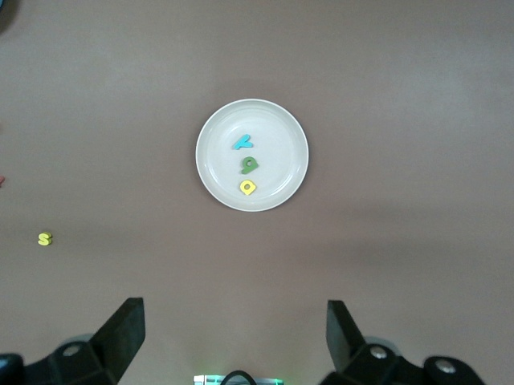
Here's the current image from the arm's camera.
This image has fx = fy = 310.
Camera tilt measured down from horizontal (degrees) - 78 deg
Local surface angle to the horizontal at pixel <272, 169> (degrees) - 1 deg
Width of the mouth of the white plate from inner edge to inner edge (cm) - 18.6 cm
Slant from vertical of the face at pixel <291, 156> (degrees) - 68 deg
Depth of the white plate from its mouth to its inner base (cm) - 1.9 cm
